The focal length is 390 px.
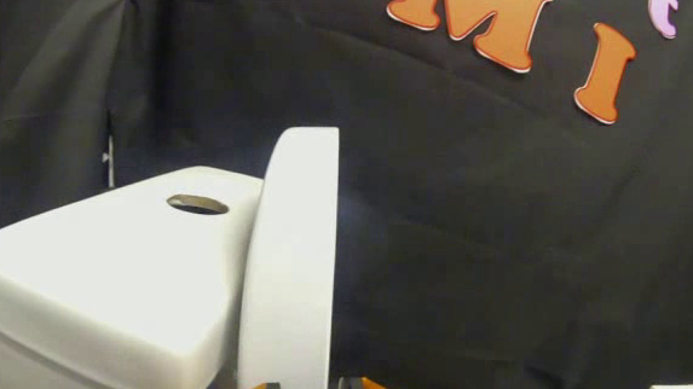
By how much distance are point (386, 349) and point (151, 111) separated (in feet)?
3.777

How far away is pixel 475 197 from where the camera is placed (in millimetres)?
1055

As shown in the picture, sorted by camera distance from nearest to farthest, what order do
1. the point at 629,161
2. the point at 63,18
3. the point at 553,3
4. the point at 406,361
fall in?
the point at 63,18, the point at 553,3, the point at 629,161, the point at 406,361

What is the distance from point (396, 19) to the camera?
0.923 m

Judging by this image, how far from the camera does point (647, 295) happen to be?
1129mm

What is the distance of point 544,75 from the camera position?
0.959m

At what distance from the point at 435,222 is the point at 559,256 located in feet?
1.490

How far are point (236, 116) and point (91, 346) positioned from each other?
985 millimetres

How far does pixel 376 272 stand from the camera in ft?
3.693

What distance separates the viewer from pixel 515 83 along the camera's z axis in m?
0.968

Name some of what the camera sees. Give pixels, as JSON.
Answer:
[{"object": "flush button", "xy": [196, 204]}, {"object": "lid", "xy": [292, 263]}, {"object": "tank", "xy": [105, 288]}]

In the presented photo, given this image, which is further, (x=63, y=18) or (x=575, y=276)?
(x=575, y=276)

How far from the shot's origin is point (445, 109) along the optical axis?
992 mm

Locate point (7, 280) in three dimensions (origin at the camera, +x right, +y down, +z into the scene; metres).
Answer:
(-0.148, 0.040, 0.117)

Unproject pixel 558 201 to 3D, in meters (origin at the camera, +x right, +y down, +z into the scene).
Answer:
(0.643, 0.011, 1.057)

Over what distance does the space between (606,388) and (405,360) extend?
1.082m

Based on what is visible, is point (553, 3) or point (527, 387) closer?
point (553, 3)

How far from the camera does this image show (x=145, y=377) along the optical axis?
4.77 inches
